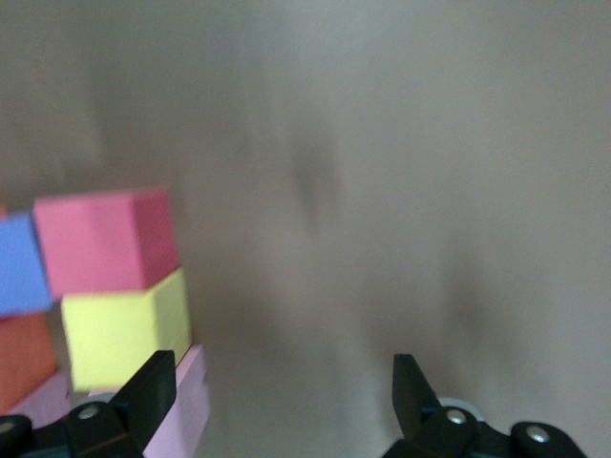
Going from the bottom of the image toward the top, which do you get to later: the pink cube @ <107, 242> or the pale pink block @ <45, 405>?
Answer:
The pink cube.
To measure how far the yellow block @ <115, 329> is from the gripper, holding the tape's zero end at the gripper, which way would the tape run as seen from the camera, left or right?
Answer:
Left.
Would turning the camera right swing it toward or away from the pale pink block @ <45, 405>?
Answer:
Away from.
